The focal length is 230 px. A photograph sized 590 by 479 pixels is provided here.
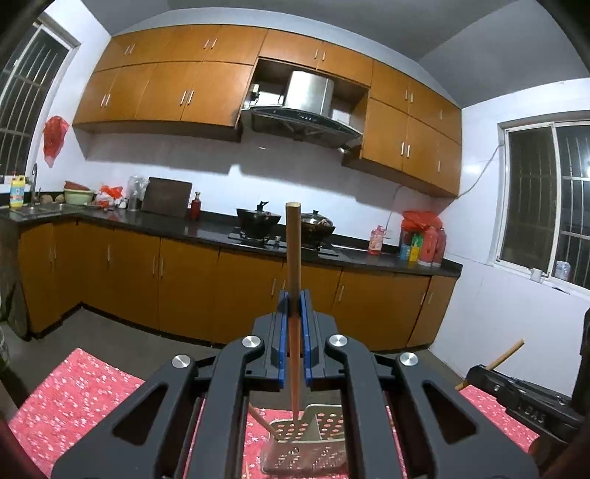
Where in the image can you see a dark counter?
(206, 228)

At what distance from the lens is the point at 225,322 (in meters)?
1.334

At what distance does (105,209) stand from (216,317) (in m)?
1.235

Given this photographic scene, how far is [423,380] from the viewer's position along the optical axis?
0.177ft

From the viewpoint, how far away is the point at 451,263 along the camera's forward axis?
1728 mm

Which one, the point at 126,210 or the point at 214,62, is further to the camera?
the point at 126,210

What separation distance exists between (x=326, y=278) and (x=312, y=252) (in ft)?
0.606

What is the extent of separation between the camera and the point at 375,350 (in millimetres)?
1576

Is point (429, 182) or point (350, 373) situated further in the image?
point (429, 182)

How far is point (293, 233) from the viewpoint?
0.318ft

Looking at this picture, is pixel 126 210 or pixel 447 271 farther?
pixel 447 271

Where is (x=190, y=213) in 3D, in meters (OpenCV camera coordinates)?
(-0.835, -0.206, 1.684)

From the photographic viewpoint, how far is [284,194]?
72.40 inches

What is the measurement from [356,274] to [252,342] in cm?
142.9

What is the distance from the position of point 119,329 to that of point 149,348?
1.019ft

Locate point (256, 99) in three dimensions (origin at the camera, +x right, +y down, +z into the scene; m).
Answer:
(-0.317, -1.182, 1.650)

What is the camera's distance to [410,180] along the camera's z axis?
1.767m

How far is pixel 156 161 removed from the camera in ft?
5.300
